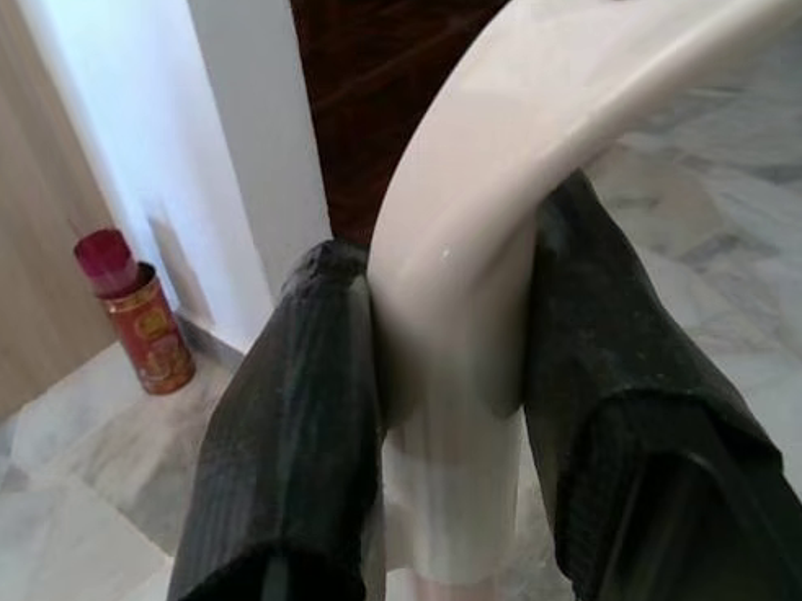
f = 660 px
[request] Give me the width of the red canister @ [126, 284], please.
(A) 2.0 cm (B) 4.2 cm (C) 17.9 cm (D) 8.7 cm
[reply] D
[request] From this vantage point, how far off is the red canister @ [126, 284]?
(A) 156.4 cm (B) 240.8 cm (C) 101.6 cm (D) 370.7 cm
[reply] C
